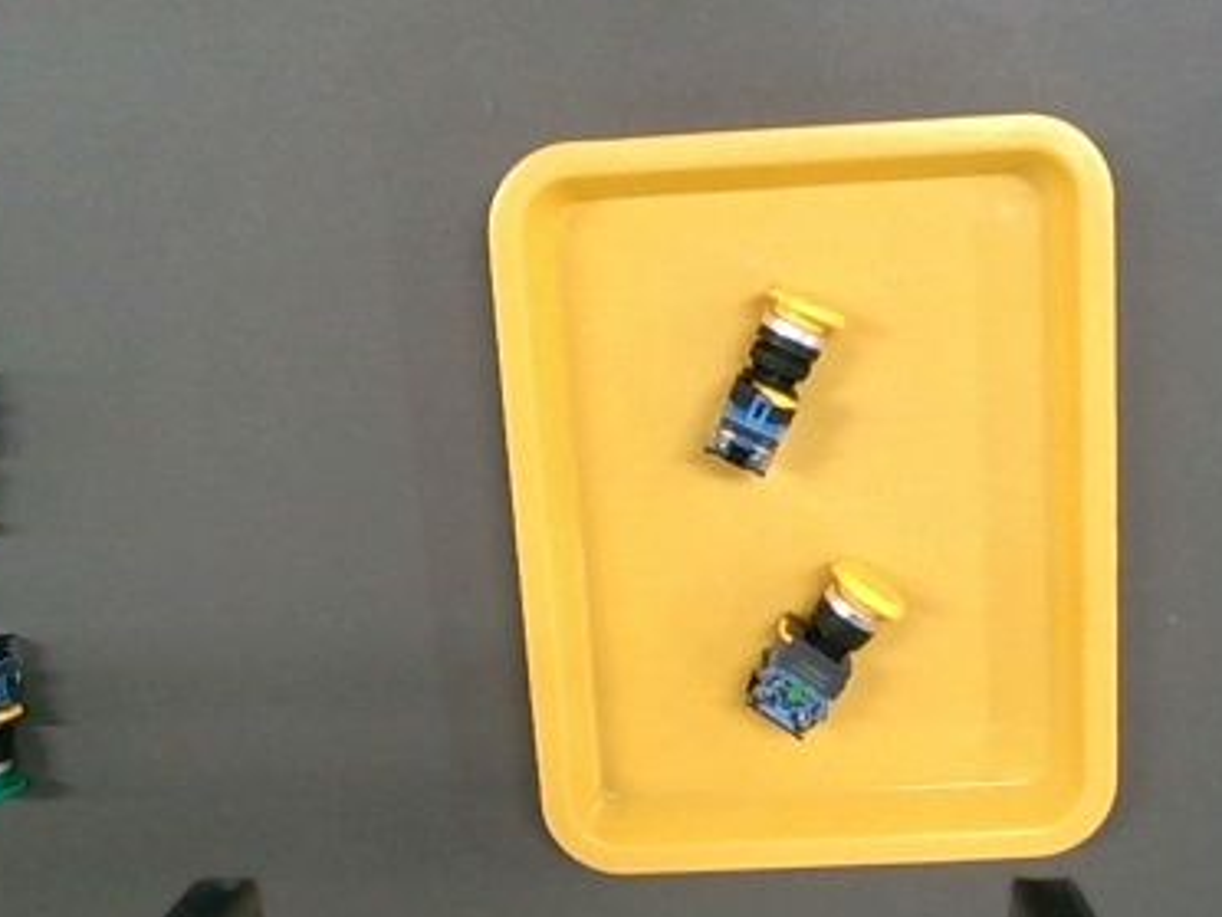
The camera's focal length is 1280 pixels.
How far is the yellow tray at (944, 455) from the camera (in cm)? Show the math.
Physical span ~ 33.2 cm
Edge pixels: (796, 130), (835, 862)
Span in pixels = sqrt((835 - 796)**2 + (862 - 130)**2) = 733 px
Distance = focal length * physical span / span in pixels = 1280 * 33.2 / 733 = 58.0 cm
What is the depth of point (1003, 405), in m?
0.575
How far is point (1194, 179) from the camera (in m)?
0.555
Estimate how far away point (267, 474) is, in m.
0.601
